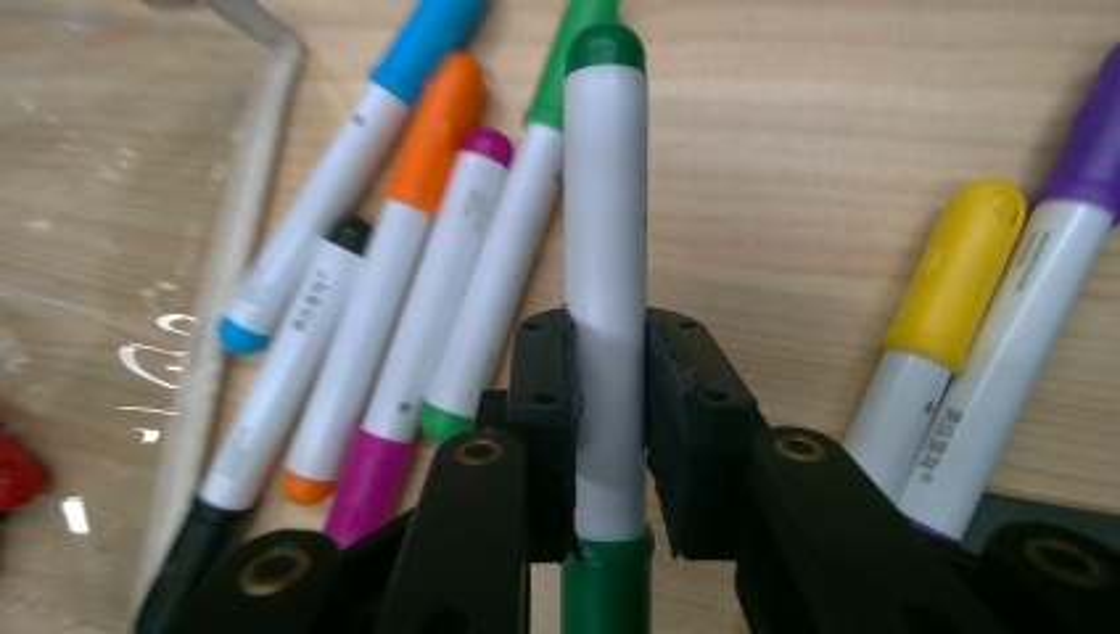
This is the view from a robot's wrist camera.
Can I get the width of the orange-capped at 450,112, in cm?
Around 1.5 centimeters
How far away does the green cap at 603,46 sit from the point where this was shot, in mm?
Around 93 millimeters
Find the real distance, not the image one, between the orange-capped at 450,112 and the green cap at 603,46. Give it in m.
Around 0.079 meters
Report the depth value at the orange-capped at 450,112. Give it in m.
Around 0.161 meters
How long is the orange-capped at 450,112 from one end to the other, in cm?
Around 4.6 centimeters
